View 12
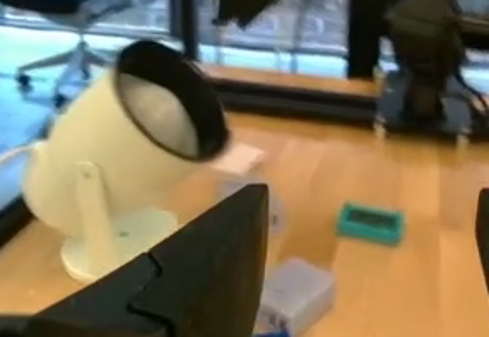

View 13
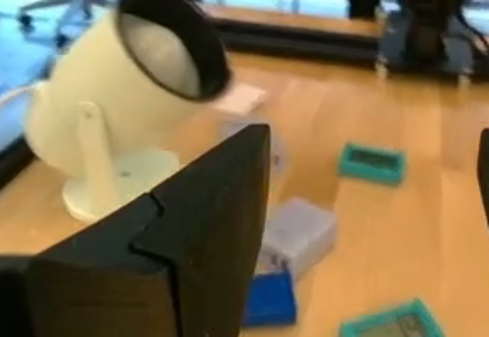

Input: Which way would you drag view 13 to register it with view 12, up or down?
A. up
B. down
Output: B
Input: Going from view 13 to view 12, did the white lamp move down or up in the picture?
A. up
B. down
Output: B
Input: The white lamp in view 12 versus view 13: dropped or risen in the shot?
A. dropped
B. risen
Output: A
